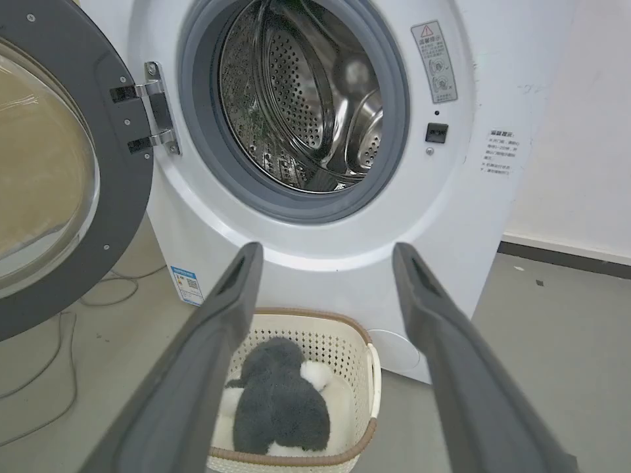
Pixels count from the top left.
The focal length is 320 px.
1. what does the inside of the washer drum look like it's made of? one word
Metal
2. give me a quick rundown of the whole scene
A white front-loading washing machine stands on a grey floor with its round door swung open to the left. In front of it is a cream perforated basket with a fuzzy dark grey and white item inside. Two grey gripper fingers reach in from the bottom of the view.
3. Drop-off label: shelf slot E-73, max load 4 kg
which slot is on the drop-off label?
The label says shelf slot E-73.
4. Looking at this photo, what's the depth of the door @ 119,171?
46.4 centimetres.
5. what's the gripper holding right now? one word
Nothing
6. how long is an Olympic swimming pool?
An Olympic swimming pool is 50 metres long.
7. is the machine @ 467,217 further away than 20 centimetres from cam
True or false?
True.
